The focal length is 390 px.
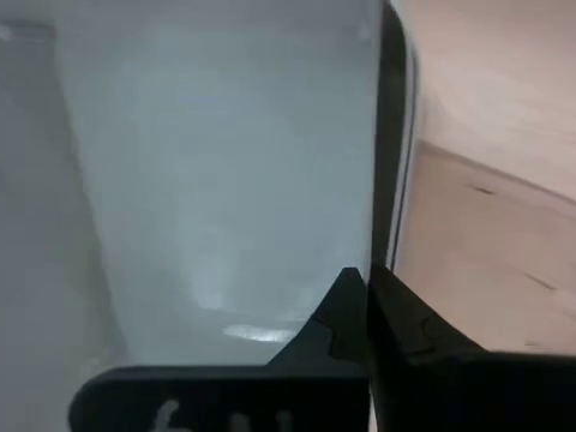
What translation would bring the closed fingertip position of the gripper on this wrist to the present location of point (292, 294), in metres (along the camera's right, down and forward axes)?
(-0.016, 0.026, 0.117)

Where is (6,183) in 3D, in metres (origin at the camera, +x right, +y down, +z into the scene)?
(-0.163, -0.019, 0.236)

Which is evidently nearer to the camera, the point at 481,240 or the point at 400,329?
the point at 400,329

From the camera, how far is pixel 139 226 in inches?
9.39

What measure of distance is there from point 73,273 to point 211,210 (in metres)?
0.102

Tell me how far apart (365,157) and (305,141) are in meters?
0.033

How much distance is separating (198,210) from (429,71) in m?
0.152

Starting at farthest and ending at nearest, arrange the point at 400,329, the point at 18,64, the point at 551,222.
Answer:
the point at 18,64, the point at 551,222, the point at 400,329

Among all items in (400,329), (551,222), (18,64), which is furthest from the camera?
(18,64)

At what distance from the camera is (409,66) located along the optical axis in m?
0.211

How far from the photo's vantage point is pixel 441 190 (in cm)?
21.5

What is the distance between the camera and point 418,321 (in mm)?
70

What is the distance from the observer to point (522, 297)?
20.3 centimetres

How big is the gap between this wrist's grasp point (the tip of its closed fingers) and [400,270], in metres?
0.133

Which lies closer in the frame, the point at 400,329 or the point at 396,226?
the point at 400,329

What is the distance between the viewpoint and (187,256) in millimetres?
237

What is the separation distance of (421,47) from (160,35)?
0.462ft

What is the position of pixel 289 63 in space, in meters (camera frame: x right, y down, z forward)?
(0.001, -0.078, 0.199)

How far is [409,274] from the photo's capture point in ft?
0.749

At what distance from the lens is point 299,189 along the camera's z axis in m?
0.211

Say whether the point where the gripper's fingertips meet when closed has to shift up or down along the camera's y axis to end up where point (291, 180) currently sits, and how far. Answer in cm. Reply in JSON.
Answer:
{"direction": "up", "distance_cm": 3.8}

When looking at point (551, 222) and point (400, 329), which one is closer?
point (400, 329)

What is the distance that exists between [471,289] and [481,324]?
0.069 ft

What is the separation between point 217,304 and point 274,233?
6.0 cm

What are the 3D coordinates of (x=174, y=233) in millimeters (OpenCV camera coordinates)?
(-67, 10, 236)

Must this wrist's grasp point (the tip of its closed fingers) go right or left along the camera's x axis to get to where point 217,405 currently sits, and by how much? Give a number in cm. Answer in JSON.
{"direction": "left", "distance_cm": 2.5}

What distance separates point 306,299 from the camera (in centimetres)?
22.3
